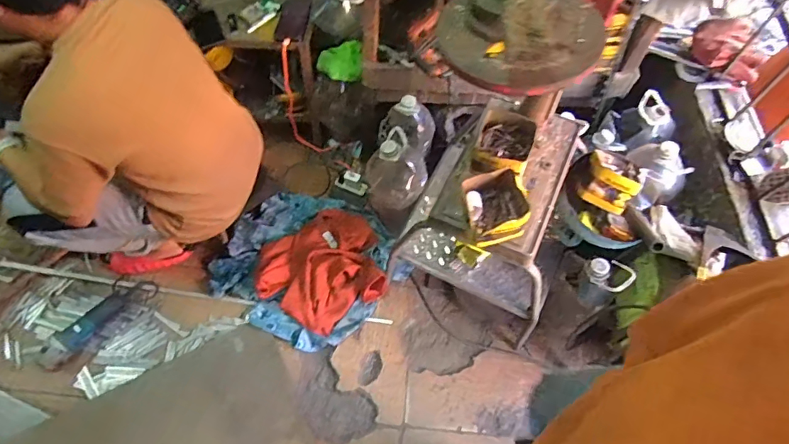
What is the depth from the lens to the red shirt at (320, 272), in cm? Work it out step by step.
Edges: (257, 297), (371, 226)
Actual size parallel to the image plane ≈ 40.5 cm
Size in the image = √((371 − 257)² + (297 − 226)²) = 134 px
Focal length ≈ 470 px
Depth = focal length × actual size / size in the image = 470 × 40.5 / 134 = 142.1 cm
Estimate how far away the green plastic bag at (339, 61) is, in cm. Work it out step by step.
Edges: (316, 62), (362, 62)
Actual size parallel to the image plane ≈ 13.2 cm
Size in the image = 362 − 316 = 46 px
Depth = focal length × actual size / size in the image = 470 × 13.2 / 46 = 134.9 cm
